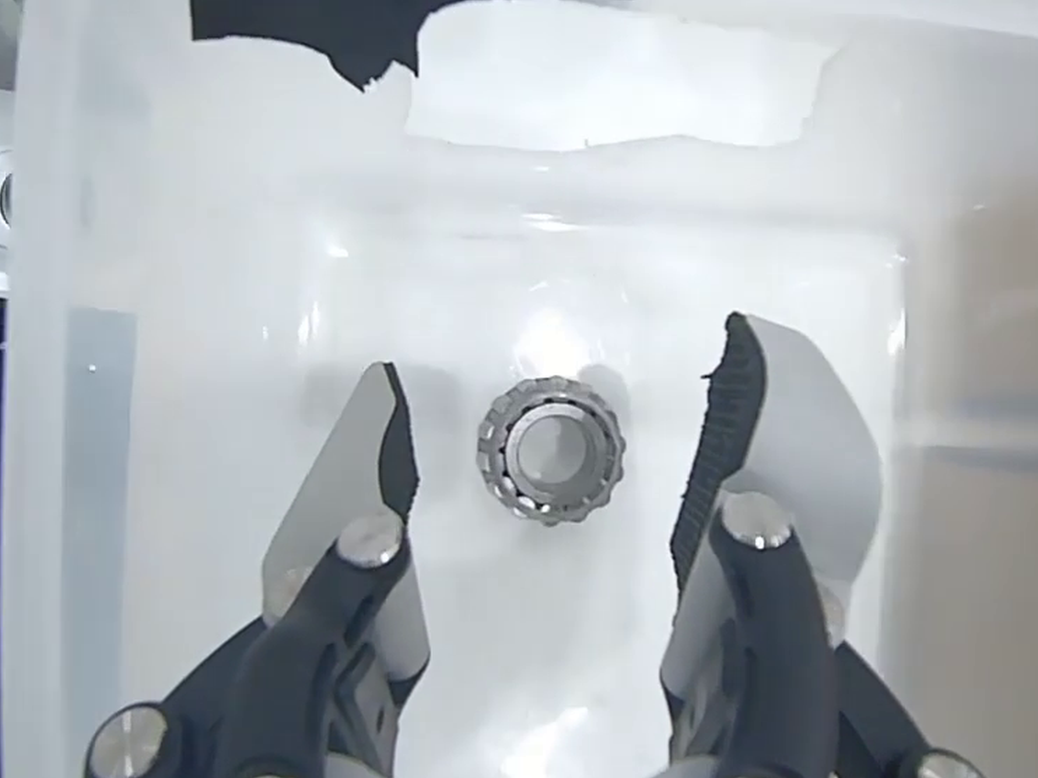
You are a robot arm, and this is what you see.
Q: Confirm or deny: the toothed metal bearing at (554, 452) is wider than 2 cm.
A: yep
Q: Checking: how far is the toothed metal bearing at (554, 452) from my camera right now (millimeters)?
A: 174 mm
